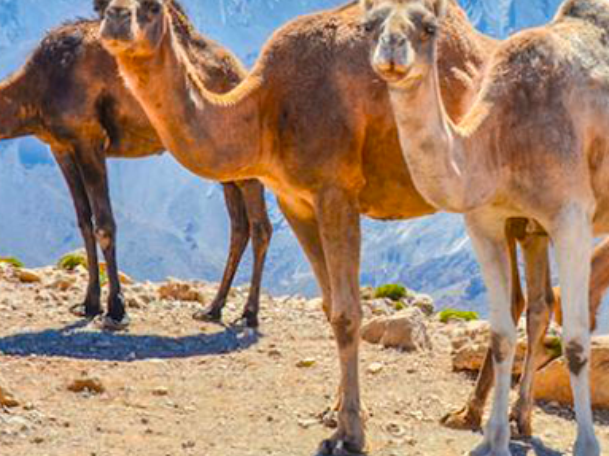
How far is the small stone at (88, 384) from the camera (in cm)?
1396.1
